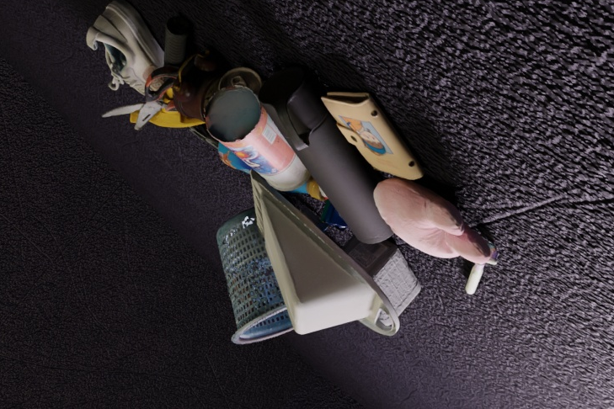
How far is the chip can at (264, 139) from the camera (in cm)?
95.1
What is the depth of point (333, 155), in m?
0.857
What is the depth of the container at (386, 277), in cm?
116.1
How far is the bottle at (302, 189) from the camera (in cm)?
111.3
